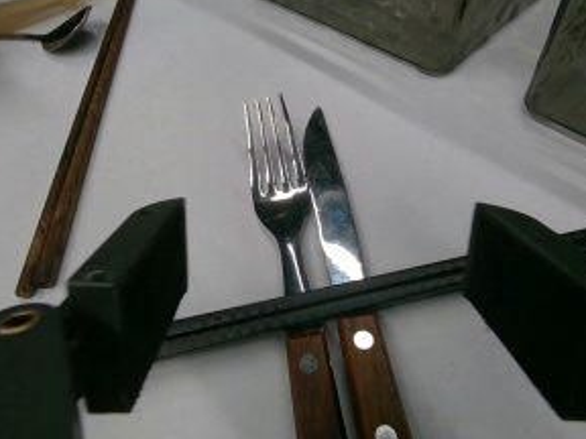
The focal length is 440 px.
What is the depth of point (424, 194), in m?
0.176
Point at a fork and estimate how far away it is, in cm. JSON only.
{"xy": [277, 179], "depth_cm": 19.0}
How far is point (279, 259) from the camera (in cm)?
16.9
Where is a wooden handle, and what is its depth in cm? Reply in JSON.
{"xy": [377, 401], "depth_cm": 12.5}
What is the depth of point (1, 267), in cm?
18.8
